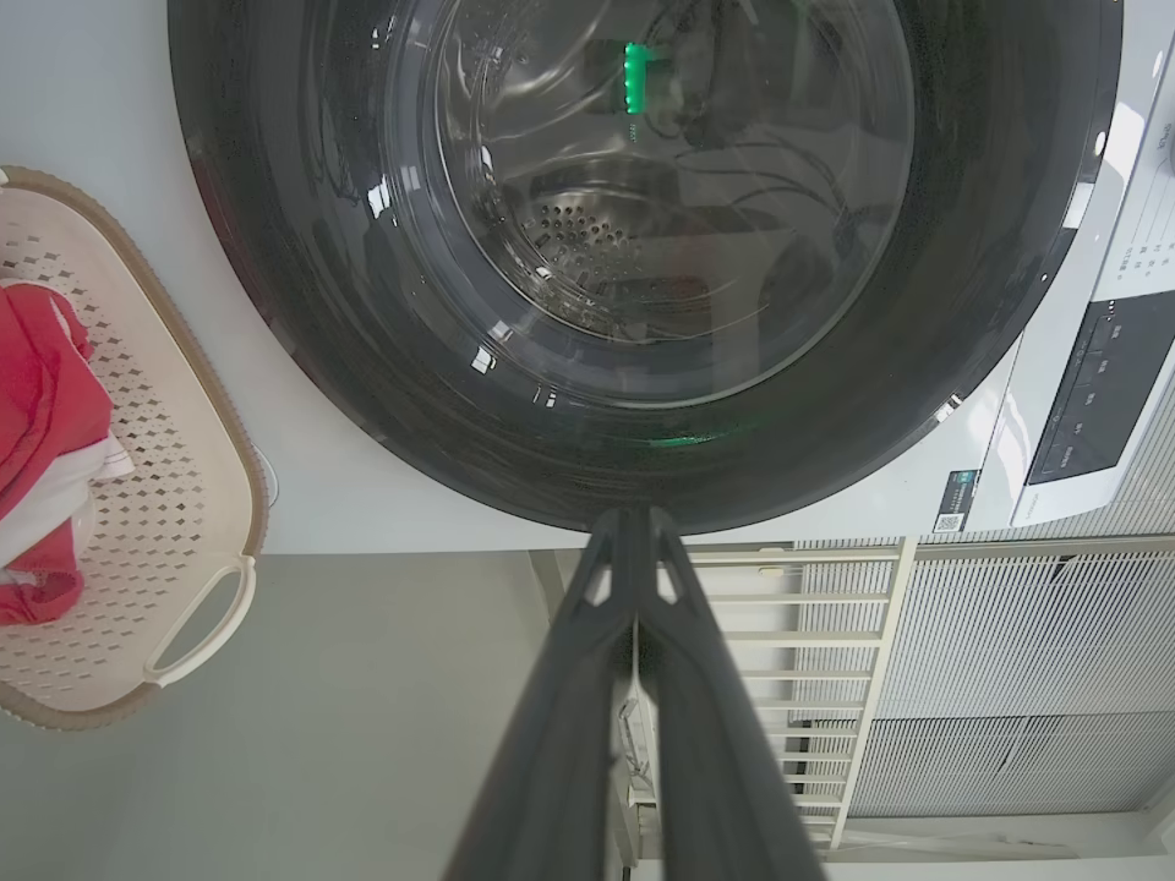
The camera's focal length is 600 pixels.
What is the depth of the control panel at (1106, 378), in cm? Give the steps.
Physical size ≈ 15.1 cm
Edges: (1063, 479), (1142, 295)
Size in the image = √((1142 - 1063)² + (479 - 295)²) = 200 px
Distance = focal length · physical size / size in the image = 600 · 15.1 / 200 = 45.3 cm
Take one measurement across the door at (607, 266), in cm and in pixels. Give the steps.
Physical size ≈ 48.1 cm
Edges: (234, 266), (1058, 266)
Size in the image = 1058 - 234 = 824 px
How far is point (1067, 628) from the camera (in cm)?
176.5
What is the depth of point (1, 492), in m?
0.29
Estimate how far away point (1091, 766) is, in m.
2.13
